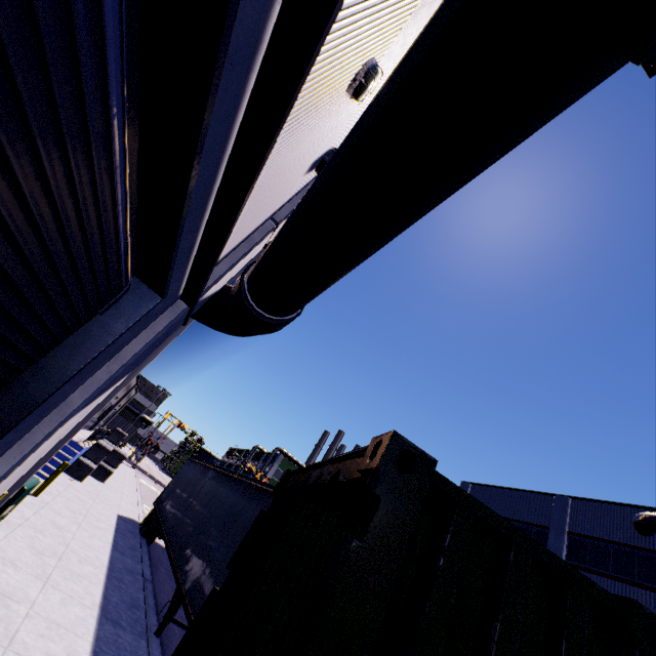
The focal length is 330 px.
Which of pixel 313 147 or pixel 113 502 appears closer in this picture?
pixel 313 147

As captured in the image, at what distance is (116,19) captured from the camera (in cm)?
142

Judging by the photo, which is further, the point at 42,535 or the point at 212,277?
the point at 42,535

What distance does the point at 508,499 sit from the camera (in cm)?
2567

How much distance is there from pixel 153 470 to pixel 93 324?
278 ft

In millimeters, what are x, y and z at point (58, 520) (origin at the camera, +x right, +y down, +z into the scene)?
(-8331, 5951, 10156)

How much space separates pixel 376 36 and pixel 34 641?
9.45m

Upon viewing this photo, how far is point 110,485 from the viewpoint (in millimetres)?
21172

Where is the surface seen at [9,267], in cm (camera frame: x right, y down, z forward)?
(-196, -37, 202)

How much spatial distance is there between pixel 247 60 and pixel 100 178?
116cm

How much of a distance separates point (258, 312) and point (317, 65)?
339cm

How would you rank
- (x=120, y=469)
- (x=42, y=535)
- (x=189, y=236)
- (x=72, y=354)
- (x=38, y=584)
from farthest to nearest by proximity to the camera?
(x=120, y=469)
(x=42, y=535)
(x=38, y=584)
(x=72, y=354)
(x=189, y=236)

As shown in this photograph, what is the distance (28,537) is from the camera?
25.9ft

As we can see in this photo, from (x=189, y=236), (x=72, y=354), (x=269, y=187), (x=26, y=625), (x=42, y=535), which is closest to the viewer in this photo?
(x=189, y=236)

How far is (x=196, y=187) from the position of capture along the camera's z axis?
2568mm

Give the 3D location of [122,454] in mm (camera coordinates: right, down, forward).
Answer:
(-13726, 8454, 21906)

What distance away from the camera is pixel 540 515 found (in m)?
23.2

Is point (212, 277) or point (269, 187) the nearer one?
point (269, 187)

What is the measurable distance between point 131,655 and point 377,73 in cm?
1058

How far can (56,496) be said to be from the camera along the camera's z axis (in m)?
12.1

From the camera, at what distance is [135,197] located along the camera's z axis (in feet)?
9.09

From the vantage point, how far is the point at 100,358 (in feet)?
13.6

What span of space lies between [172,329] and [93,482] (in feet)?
62.3
